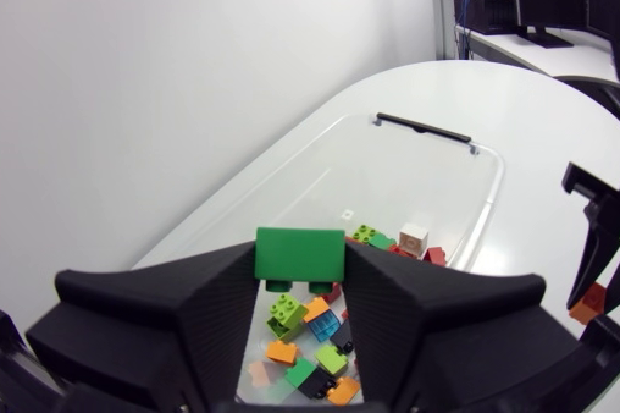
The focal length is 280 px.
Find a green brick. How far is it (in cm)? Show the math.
Location: (300, 254)
Edge pixels: (298, 281), (300, 228)
Size in the image = √((300 − 298)² + (281 − 228)²) = 53 px
Actual size ≈ 1.8 cm
Distance = focal length × actual size / size in the image = 280 × 1.8 / 53 = 9.5 cm
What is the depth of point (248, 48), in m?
0.528
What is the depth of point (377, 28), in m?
0.857
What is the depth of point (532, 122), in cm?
47.0
